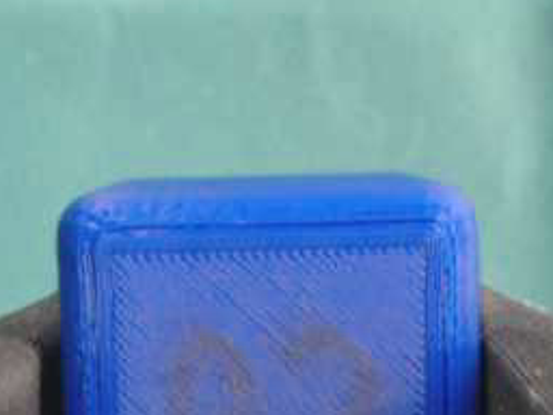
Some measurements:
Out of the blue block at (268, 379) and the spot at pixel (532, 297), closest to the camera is the blue block at (268, 379).
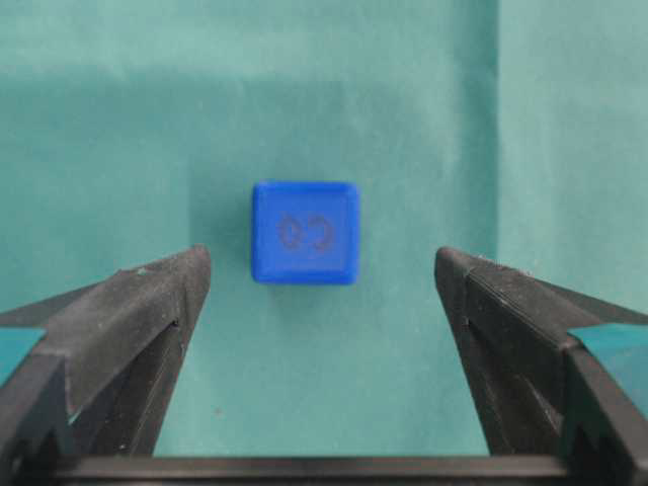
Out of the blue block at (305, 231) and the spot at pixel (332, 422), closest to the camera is the blue block at (305, 231).
